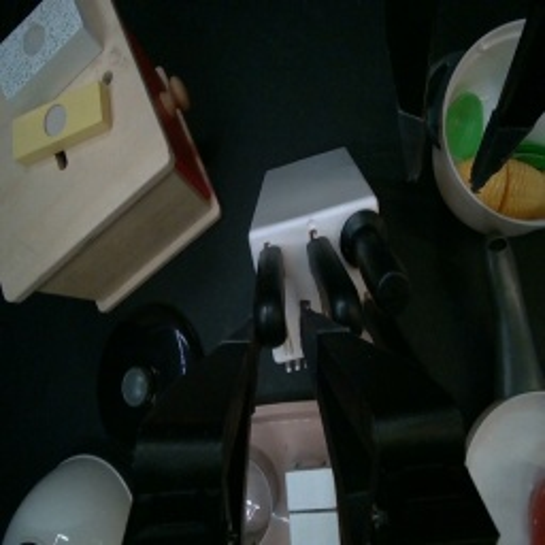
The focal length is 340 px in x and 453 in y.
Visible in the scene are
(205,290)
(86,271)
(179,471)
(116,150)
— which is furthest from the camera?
(205,290)

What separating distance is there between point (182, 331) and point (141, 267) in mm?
61

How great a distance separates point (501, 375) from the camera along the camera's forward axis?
24.4 cm

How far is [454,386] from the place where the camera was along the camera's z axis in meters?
0.27

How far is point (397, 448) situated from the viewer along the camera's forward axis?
71mm

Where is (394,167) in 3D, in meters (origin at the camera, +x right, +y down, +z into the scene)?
(0.108, -0.072, 0.297)

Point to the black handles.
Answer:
(322, 275)

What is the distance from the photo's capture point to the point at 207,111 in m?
0.34

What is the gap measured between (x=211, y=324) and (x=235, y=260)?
0.167 feet

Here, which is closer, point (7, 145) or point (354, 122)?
point (7, 145)

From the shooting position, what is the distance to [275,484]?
286 mm

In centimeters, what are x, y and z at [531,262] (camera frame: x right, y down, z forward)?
(20.8, -0.7, 26.7)

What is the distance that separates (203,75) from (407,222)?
0.23 metres

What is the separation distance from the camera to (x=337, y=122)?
0.31 meters

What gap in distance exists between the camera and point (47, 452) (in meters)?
0.34

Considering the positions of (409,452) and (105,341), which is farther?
(105,341)

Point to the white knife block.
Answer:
[316, 207]

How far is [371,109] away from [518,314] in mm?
174

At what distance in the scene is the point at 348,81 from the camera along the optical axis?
0.31m
